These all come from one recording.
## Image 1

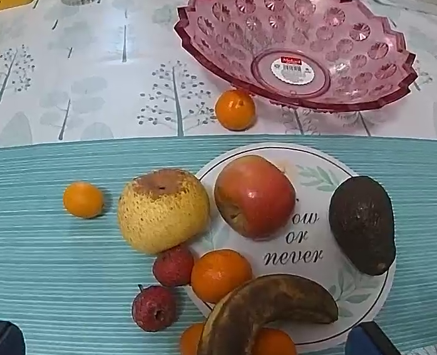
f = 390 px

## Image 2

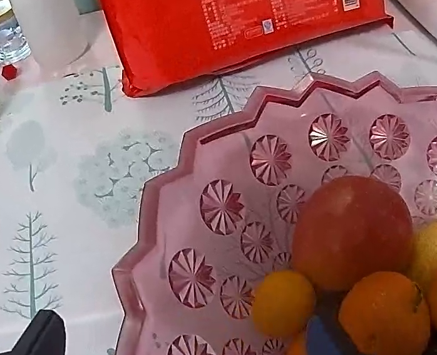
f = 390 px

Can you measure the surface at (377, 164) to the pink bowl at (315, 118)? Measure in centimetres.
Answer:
5.3cm.
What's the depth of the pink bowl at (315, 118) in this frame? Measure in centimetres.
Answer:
23.1cm.
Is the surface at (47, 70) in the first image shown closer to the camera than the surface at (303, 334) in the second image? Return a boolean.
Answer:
False
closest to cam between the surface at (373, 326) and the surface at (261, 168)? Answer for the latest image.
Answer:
The surface at (373, 326).
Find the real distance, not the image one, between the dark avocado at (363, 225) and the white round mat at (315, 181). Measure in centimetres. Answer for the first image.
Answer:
8.7cm.
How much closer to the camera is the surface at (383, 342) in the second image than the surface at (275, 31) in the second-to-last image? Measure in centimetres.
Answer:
36.1cm.
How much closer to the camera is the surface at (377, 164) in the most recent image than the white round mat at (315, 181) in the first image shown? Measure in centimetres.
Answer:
12.9cm.
